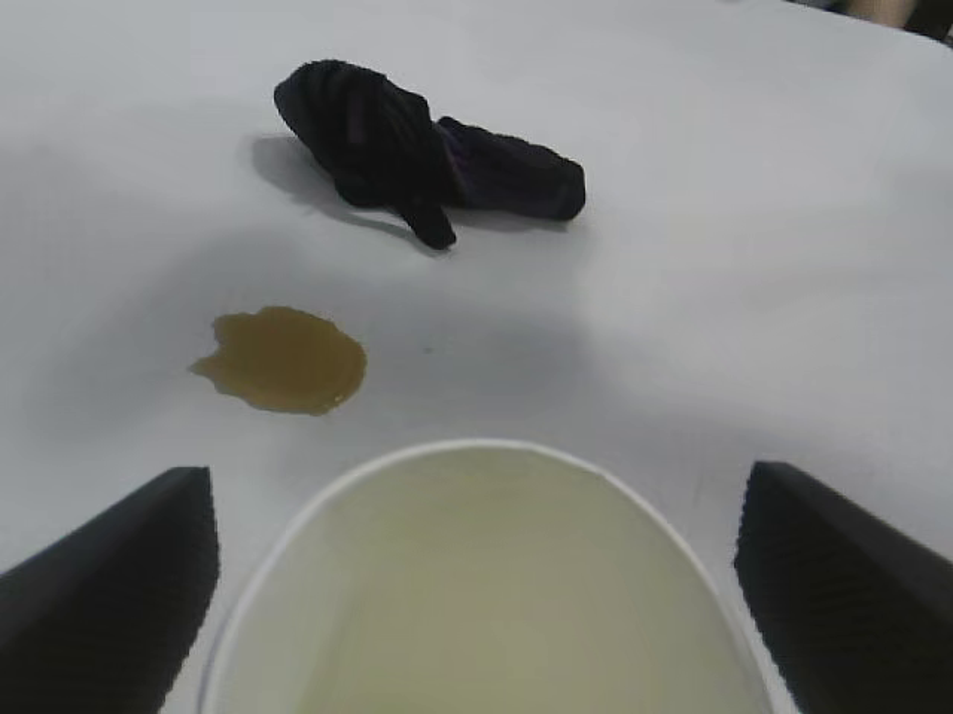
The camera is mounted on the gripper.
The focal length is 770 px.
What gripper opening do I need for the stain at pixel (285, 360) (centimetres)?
Around 4.7cm across.
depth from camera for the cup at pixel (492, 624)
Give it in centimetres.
It's about 14.5cm away.
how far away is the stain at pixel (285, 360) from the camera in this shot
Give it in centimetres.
It's 21.8cm away.
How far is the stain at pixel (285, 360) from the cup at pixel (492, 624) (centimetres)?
About 10.4cm, straight-line.
